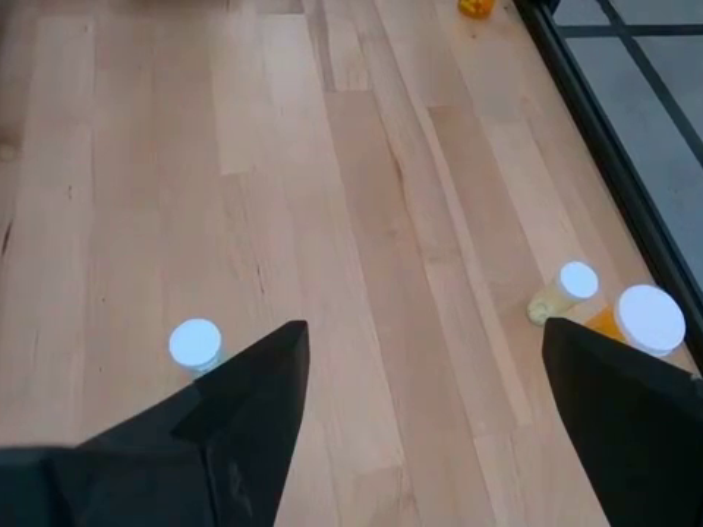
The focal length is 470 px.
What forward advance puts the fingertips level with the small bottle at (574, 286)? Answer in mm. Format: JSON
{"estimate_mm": 190}
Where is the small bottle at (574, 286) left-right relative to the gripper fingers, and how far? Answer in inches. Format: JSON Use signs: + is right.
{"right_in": 4.3}
